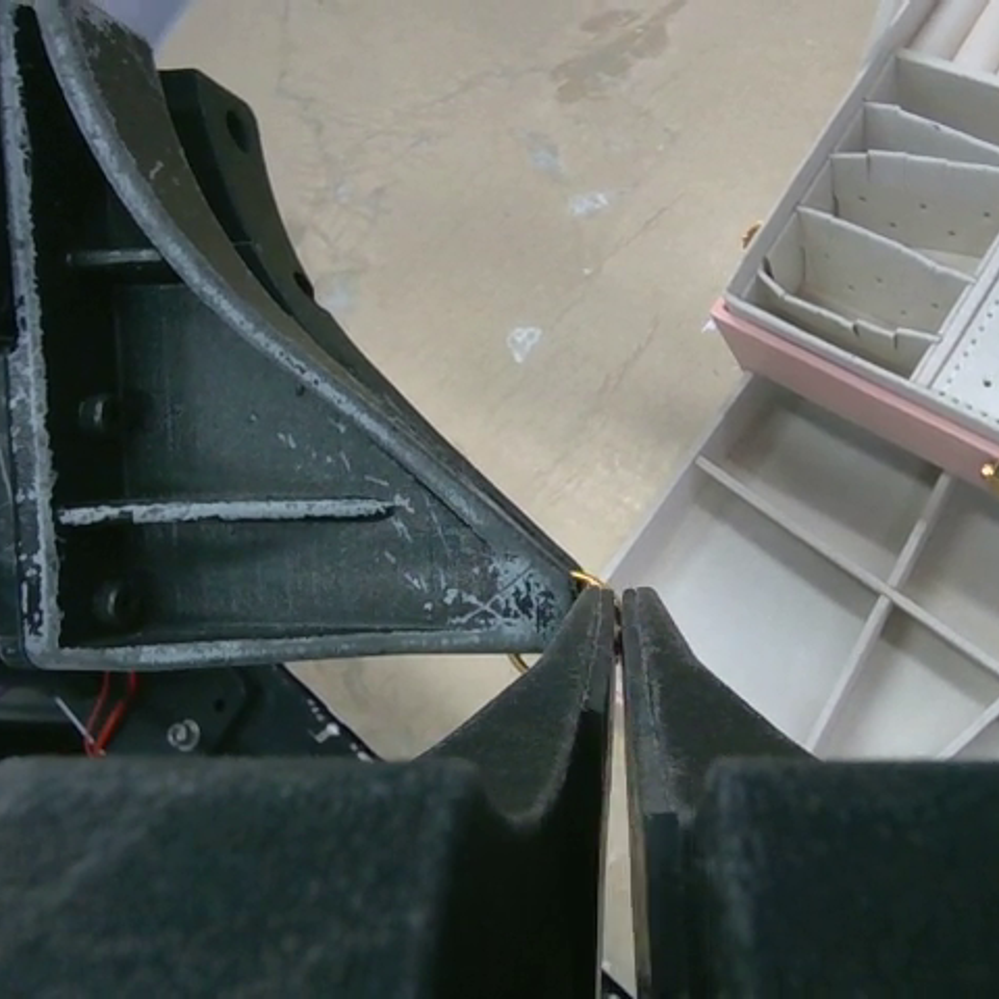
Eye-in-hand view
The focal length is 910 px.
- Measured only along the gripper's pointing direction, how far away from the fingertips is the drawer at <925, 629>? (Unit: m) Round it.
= 0.08
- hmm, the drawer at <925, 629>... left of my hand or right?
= right
